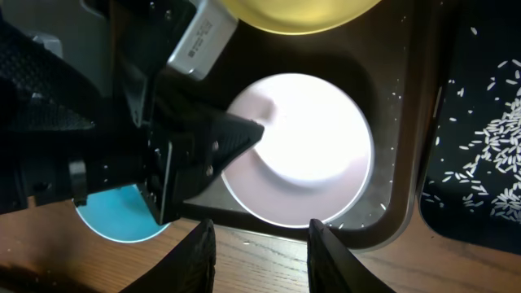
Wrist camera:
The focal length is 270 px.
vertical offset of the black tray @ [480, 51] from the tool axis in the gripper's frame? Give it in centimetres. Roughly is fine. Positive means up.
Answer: 5
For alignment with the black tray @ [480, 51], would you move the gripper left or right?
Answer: right
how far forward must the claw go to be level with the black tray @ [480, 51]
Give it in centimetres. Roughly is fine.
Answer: 14
